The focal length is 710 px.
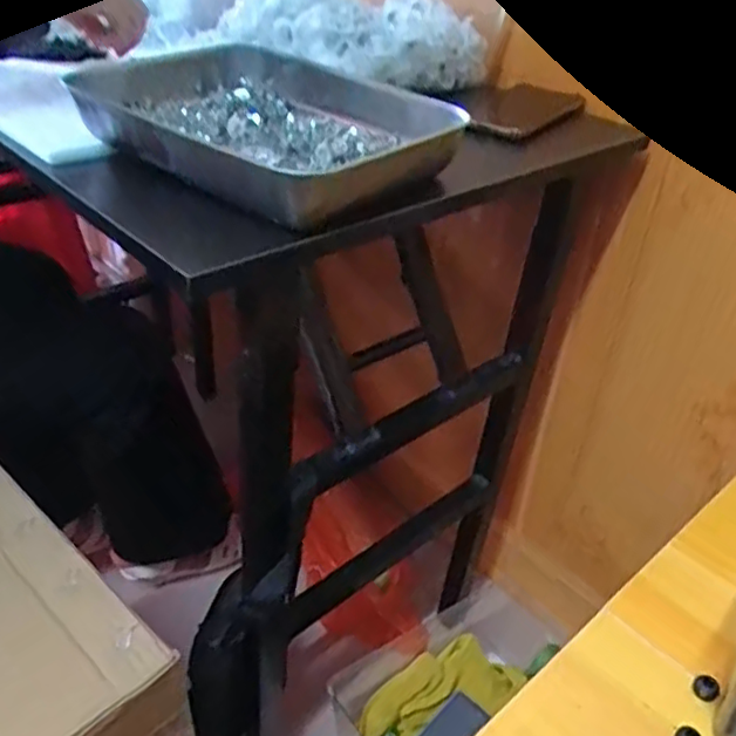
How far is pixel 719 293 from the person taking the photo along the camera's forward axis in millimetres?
710

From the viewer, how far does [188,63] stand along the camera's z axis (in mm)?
639

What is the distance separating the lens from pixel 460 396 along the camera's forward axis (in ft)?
2.35

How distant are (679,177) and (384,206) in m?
0.36

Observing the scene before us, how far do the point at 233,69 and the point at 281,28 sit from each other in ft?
0.29

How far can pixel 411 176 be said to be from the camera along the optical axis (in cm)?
50.7

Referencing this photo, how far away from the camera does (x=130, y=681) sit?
471 mm

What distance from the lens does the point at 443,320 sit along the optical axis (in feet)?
2.34

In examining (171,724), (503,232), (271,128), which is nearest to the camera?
(171,724)

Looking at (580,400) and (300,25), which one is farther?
(580,400)

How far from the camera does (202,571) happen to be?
3.632 feet

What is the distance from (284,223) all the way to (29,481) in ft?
2.65

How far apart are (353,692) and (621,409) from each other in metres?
0.53

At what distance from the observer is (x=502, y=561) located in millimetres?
1090

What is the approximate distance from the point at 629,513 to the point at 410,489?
37.2cm

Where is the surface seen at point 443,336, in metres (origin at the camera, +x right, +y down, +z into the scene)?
(0.077, -0.031, 0.714)

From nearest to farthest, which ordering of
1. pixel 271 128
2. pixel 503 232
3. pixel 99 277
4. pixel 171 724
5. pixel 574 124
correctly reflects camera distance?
1. pixel 171 724
2. pixel 271 128
3. pixel 574 124
4. pixel 503 232
5. pixel 99 277

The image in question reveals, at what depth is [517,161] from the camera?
61.8 cm

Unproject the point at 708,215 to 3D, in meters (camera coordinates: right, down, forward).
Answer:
(0.333, -0.150, 0.690)

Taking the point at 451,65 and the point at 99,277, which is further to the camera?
the point at 99,277

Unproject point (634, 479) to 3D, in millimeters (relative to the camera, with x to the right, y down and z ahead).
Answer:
(329, 138, 871)

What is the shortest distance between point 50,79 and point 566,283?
58.5 centimetres

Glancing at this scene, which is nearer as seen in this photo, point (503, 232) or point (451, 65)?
point (451, 65)
